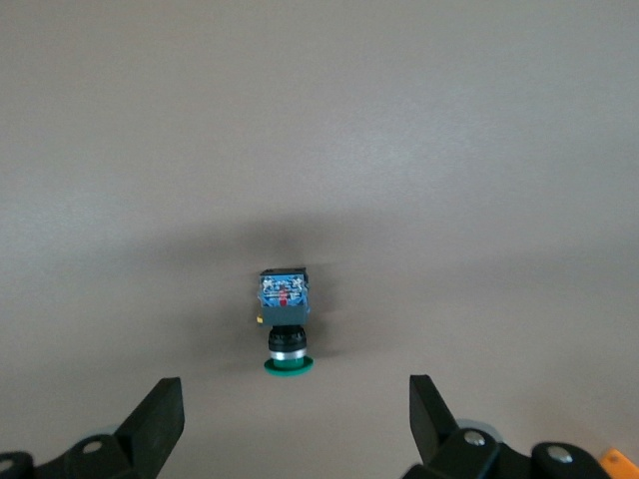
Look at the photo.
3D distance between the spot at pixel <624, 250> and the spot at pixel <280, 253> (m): 0.266
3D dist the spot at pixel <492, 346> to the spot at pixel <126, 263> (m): 0.303
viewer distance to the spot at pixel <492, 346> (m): 0.307
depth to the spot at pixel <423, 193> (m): 0.295
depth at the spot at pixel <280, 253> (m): 0.306
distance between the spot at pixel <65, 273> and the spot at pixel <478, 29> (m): 0.374
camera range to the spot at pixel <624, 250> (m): 0.294
